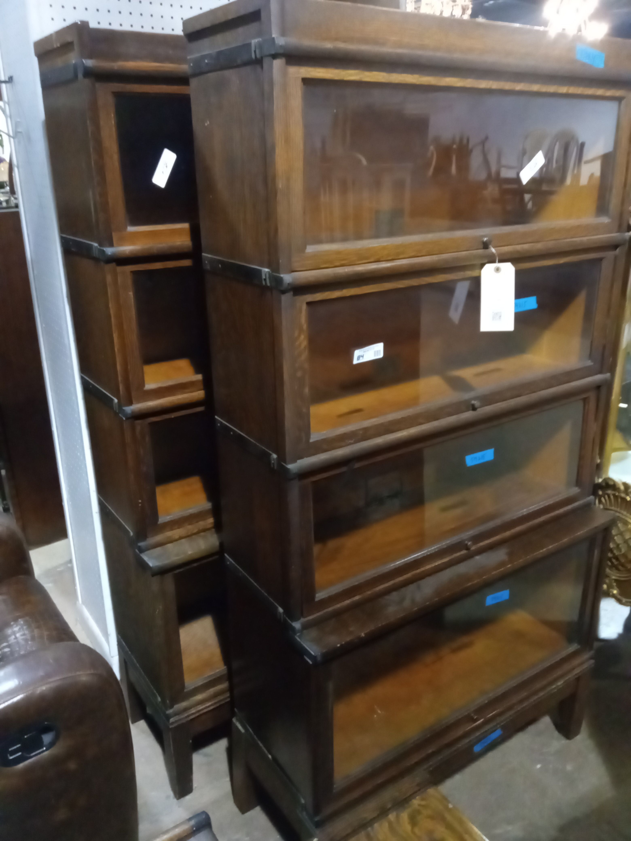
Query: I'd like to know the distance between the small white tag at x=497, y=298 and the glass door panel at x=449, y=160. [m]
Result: approx 0.29 m
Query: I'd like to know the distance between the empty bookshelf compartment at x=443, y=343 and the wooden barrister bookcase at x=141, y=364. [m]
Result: approx 0.67 m
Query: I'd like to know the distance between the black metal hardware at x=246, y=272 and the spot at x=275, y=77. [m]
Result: approx 0.35 m
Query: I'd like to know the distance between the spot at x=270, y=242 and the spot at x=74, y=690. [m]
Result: approx 0.84 m
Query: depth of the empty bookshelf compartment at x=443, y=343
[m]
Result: Roughly 2.20 m.
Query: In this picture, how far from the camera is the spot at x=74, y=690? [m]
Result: It's roughly 1.71 m from the lens.
